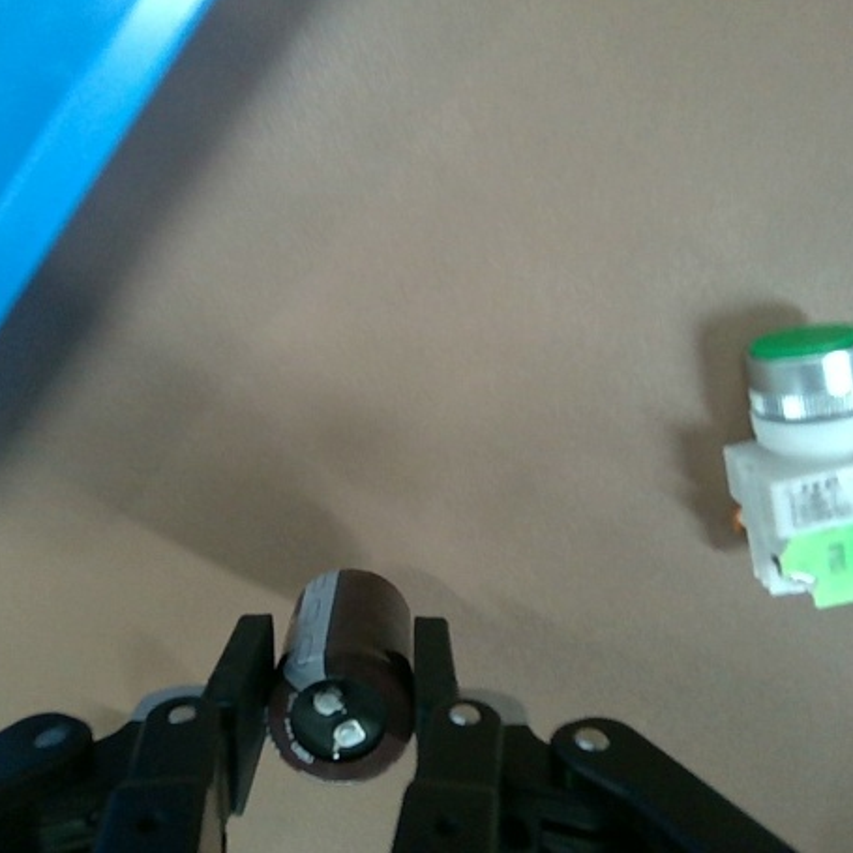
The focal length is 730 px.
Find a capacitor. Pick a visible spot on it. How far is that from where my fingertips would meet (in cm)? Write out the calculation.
Where the fingertips would meet: at (340, 685), depth ~ 16.4 cm
Capacitor: at (340, 711), depth ~ 14.3 cm
Ahead = object depth - fingertip depth = 14.3 - 16.4 = -2.1 cm
Right of the fingertips ~ 0.1 cm
Down from the fingertips ~ -0.3 cm
Total distance = sqrt(ahead**2 + right**2 + down**2) = sqrt((-2.1)**2 + 0.1**2 + (-0.3)**2) = 2.1 cm
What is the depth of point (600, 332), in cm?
18.9
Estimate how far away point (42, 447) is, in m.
0.207
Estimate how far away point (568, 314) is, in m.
0.188
